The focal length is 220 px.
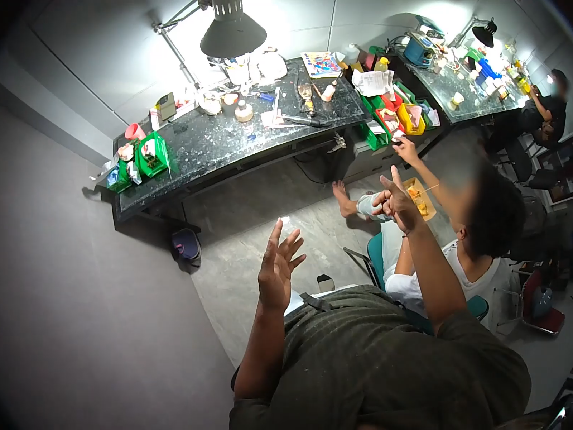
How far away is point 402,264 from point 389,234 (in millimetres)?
234

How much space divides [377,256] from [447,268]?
664 mm

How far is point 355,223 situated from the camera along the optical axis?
4.829ft

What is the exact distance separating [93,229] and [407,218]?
1073 millimetres

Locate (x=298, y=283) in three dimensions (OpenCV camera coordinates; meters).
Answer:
(0.079, 0.464, 1.443)

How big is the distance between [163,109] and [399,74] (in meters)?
2.05

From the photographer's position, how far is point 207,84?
0.86 metres

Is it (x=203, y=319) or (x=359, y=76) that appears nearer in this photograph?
(x=359, y=76)

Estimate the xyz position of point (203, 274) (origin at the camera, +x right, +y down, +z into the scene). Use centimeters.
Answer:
(-57.3, 40.2, 139.8)

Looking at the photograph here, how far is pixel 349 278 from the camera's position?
1.38m

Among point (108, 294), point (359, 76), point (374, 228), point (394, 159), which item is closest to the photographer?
point (108, 294)

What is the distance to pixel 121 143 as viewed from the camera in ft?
2.71

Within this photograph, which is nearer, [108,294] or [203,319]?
[108,294]

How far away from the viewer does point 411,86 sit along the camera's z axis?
5.529 ft

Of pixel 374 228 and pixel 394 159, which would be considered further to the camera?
pixel 374 228

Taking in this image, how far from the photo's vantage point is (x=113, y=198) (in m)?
0.81

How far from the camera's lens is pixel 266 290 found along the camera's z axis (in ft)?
1.15

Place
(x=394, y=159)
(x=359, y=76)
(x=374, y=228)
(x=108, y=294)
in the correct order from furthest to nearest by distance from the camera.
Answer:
(x=374, y=228)
(x=394, y=159)
(x=359, y=76)
(x=108, y=294)

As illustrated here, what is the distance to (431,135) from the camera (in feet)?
3.29

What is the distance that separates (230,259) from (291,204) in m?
0.55

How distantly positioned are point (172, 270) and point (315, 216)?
3.280 feet

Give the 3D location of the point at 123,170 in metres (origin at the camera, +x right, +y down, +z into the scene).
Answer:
(-0.684, -0.194, 0.723)

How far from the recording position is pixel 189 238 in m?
1.20
